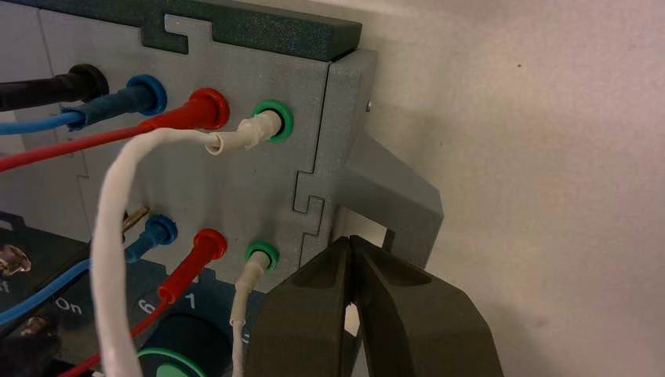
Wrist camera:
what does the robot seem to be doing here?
It seems to be working at a panel of plugged-in cables, maybe to plug or unplug one, but the exact step isn't clear.

Next: the spot at <396, 197> or the spot at <583, 337>, which is closer to the camera?
The spot at <396, 197>

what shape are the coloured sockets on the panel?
They are round, like short rings.

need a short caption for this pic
Gripper beside a panel of plugged-in coloured cables

